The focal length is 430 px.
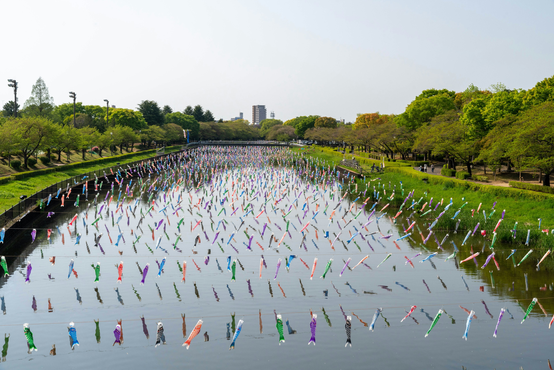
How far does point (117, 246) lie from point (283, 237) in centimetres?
927

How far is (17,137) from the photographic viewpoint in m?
44.8

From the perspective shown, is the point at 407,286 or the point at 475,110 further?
the point at 475,110

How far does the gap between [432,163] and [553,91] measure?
1847 centimetres

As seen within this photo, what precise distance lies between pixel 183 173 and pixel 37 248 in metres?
39.3

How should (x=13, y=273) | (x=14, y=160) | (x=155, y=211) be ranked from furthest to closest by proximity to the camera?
(x=14, y=160)
(x=155, y=211)
(x=13, y=273)

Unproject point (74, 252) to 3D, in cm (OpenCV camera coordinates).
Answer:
(-1041, 346, 2216)

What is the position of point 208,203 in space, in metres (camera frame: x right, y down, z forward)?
(-5.81, 1.52, 36.31)

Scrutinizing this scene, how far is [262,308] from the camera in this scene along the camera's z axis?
53.1ft

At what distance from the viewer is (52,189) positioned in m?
34.2

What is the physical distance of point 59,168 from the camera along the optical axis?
51094mm

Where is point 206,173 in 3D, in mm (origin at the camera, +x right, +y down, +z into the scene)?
(-10157, -1632, 62469)

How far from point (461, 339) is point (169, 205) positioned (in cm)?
2607

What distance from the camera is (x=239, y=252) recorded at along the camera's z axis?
23.1 m

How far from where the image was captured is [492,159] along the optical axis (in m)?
39.5

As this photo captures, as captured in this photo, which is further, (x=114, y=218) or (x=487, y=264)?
(x=114, y=218)

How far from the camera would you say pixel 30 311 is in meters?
15.3

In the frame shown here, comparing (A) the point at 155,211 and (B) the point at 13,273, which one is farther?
(A) the point at 155,211

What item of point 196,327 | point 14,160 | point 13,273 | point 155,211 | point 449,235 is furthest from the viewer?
point 14,160

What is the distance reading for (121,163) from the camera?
70312 mm

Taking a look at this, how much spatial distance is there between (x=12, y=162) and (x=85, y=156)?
24.2 meters

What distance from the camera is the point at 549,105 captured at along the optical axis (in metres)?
38.6

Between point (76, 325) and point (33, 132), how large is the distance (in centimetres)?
4310
